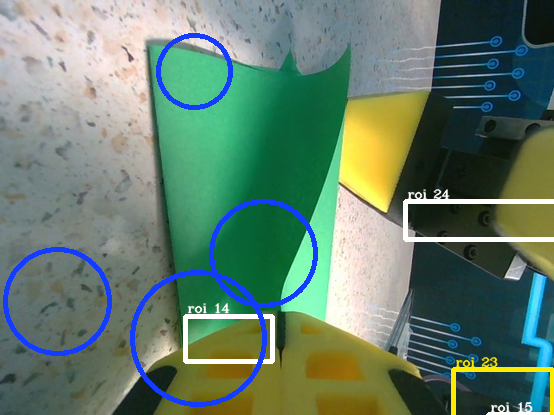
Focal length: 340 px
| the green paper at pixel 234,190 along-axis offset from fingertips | 27 millimeters |
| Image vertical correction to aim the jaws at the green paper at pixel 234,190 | up |
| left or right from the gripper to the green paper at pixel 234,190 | left |
